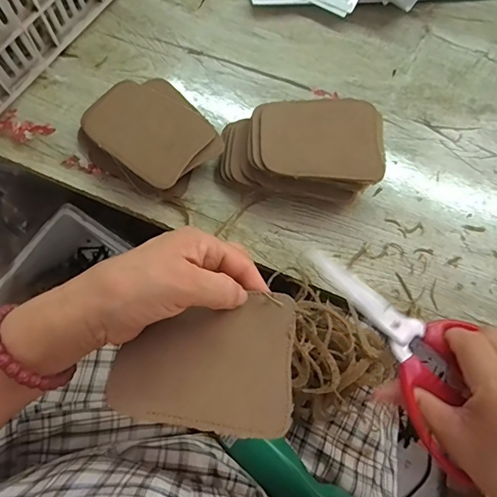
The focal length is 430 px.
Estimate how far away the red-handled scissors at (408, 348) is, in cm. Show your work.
Opposite edges: (319, 250), (465, 485)
Physical size parallel to the image plane ≈ 18.4 cm
Size in pixels = √((465 - 319)² + (485 - 250)²) = 277 px
Depth = focal length · physical size / size in pixels = 430 · 18.4 / 277 = 28.6 cm
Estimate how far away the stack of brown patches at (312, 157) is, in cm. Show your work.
Opposite edges: (219, 159), (385, 158)
Physical size parallel to the image plane ≈ 16.8 cm
Size in pixels = √((385 - 219)² + (159 - 158)²) = 166 px
Depth = focal length · physical size / size in pixels = 430 · 16.8 / 166 = 43.5 cm
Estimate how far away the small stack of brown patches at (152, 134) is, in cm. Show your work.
Opposite edges: (104, 93), (188, 177)
Physical size parallel to the image plane ≈ 12.3 cm
Size in pixels = √((188 - 104)² + (177 - 93)²) = 119 px
Depth = focal length · physical size / size in pixels = 430 · 12.3 / 119 = 44.4 cm
